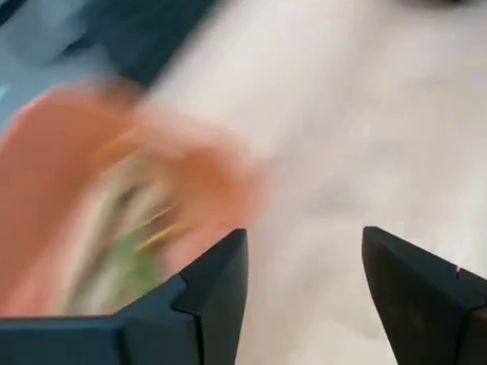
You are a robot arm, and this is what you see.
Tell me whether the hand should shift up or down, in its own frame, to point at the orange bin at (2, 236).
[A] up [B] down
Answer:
[B] down
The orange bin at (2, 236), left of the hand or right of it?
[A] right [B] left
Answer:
[B] left
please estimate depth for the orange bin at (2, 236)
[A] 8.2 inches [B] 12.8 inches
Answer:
[A] 8.2 inches
